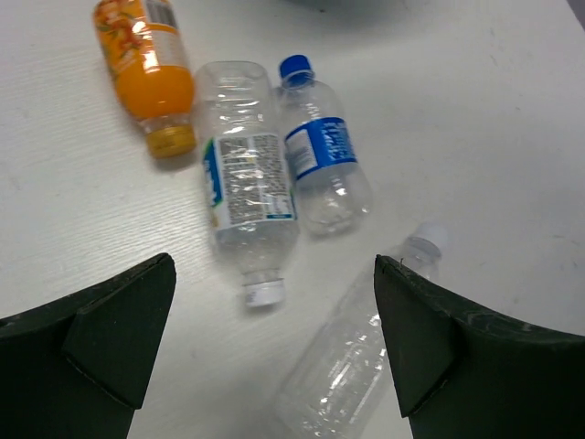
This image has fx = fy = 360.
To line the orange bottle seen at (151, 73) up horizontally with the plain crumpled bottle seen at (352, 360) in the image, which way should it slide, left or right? right
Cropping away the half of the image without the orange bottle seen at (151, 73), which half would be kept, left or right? left
